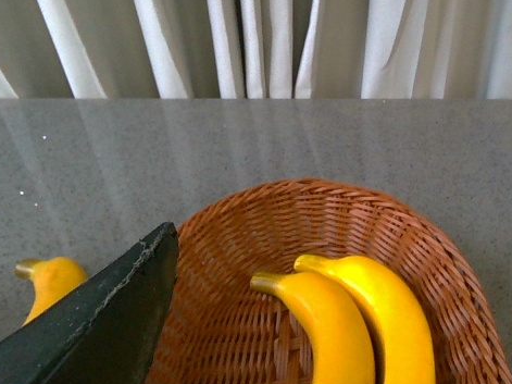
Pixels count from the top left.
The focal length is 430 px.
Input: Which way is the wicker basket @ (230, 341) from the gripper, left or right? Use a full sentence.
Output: The side of the gripper that the wicker basket @ (230, 341) is on is the left.
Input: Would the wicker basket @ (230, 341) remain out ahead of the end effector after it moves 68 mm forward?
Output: Yes.
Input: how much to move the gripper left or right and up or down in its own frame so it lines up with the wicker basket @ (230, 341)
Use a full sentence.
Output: Aligning the claw with the wicker basket @ (230, 341) in the tool frame takes 75 mm left and 217 mm down.
